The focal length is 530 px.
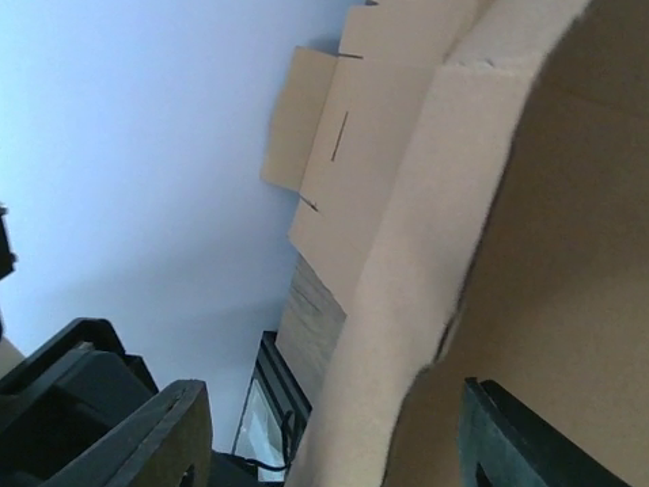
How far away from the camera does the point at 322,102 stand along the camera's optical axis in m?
0.66

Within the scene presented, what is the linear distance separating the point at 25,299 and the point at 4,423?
1.840ft

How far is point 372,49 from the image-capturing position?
56.1 centimetres

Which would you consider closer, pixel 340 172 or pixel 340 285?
pixel 340 285

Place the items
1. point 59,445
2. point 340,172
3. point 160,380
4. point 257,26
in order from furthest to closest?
point 160,380 → point 257,26 → point 340,172 → point 59,445

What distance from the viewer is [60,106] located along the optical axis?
1.951ft

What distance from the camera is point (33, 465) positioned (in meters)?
0.15

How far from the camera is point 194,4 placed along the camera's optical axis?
0.61 metres

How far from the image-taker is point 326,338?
56.5 cm

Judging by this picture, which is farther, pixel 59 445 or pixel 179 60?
pixel 179 60

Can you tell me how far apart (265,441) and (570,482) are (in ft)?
2.15

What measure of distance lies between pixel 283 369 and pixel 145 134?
1.089 feet

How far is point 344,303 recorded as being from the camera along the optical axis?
0.53m

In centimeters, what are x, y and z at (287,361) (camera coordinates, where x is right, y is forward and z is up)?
(-4.6, 65.8, -14.5)

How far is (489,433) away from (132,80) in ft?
2.05

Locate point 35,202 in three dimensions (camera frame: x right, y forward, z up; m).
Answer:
(-0.336, 0.613, 0.048)

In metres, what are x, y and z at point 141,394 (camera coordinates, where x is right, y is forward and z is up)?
(-0.055, 0.162, -0.045)

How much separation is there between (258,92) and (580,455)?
64.7cm

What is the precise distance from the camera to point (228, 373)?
2.489ft

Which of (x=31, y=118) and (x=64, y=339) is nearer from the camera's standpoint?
(x=64, y=339)

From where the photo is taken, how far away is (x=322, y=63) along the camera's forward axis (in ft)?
2.12

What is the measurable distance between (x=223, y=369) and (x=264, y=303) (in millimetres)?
111

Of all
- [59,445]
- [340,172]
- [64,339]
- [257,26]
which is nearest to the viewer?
[59,445]
